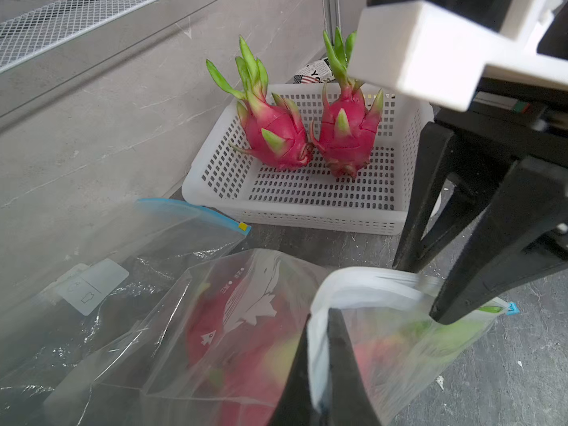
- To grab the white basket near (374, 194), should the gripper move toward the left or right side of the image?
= right
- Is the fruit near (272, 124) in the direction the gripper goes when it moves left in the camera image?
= yes
